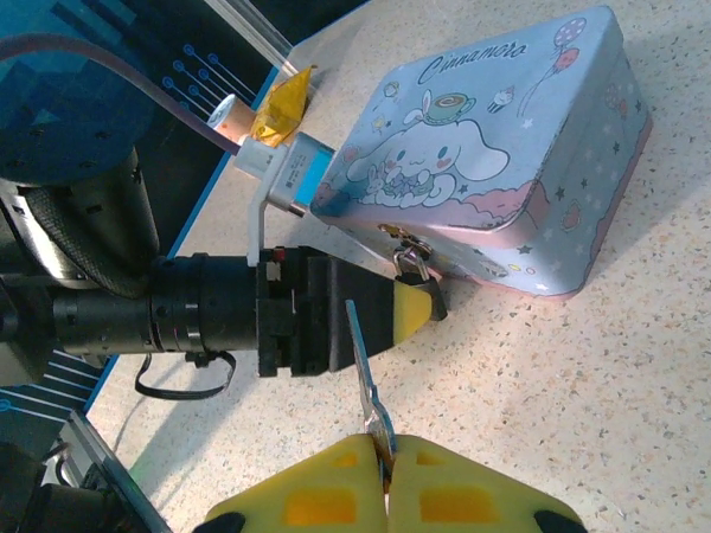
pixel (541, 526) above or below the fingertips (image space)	below
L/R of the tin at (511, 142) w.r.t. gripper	right
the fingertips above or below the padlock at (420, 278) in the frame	below
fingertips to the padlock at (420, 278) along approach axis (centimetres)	18.3
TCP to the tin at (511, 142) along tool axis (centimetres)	15.7
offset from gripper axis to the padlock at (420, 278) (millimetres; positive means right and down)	21, 45
